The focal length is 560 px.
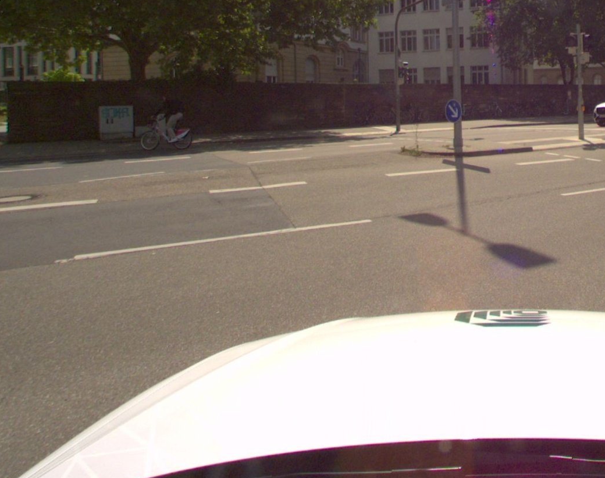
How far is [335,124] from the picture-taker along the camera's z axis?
3022 centimetres

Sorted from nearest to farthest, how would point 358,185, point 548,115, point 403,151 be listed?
point 358,185
point 403,151
point 548,115

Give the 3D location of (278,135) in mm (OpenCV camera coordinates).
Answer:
(-1046, -4465, 26560)

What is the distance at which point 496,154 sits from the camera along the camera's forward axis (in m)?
12.9

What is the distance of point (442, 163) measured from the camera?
1169cm

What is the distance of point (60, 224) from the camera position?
8094 mm

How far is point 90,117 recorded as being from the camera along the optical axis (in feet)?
85.7

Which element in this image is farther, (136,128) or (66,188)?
(136,128)

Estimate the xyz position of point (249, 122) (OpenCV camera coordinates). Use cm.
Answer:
(-245, -538, 2856)

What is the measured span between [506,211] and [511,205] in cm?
46

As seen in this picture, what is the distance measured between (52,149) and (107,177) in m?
12.1

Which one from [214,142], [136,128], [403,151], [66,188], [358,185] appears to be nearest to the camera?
[358,185]

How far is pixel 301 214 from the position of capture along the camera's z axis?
7.66 metres

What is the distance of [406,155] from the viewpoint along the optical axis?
13562 millimetres

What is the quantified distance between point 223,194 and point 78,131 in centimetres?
1852

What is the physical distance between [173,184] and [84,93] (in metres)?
17.1

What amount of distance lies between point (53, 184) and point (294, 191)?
179 inches

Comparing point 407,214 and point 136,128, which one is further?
point 136,128

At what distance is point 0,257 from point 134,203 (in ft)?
8.47

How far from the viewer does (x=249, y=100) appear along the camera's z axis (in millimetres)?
28309

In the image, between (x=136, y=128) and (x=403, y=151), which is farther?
(x=136, y=128)

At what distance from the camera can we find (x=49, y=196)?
1033 cm

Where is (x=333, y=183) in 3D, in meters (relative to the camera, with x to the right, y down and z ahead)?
(0.50, -0.88, 9.99)
